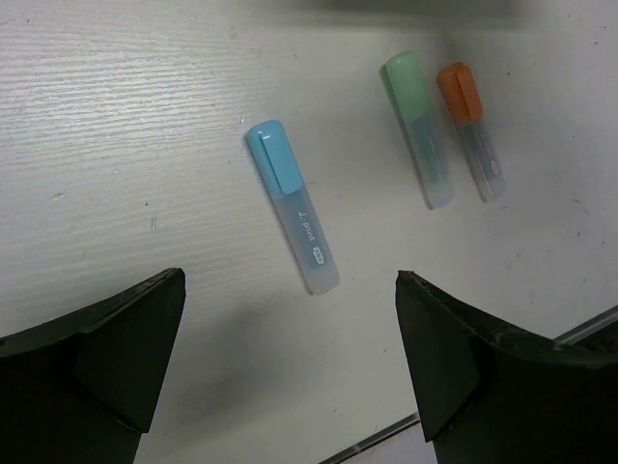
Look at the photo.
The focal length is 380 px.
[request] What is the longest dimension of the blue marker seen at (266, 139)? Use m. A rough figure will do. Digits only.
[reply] 0.12
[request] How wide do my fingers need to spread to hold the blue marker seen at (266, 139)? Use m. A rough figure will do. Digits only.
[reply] 0.02
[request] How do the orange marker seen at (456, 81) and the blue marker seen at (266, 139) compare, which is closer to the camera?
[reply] blue marker
